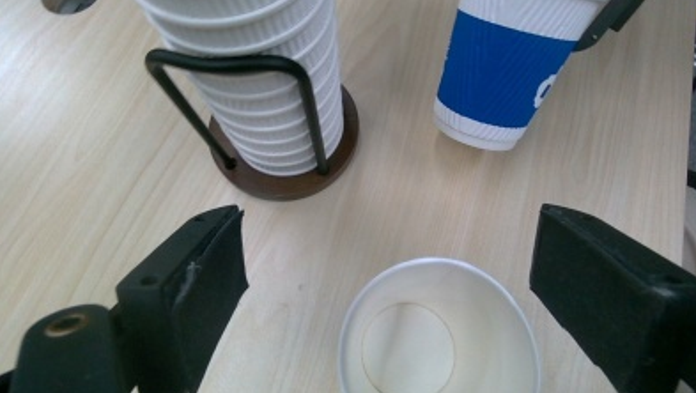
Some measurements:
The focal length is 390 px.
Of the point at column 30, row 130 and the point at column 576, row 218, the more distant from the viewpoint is the point at column 30, row 130.
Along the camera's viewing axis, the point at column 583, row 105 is 29 cm out.
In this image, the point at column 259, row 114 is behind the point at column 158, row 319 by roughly 12 cm.
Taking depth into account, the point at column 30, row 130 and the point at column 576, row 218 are 36 cm apart.
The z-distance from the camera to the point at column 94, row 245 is 26 cm.
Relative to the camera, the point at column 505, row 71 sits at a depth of 20 cm.
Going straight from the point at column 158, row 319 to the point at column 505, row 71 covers 20 cm.
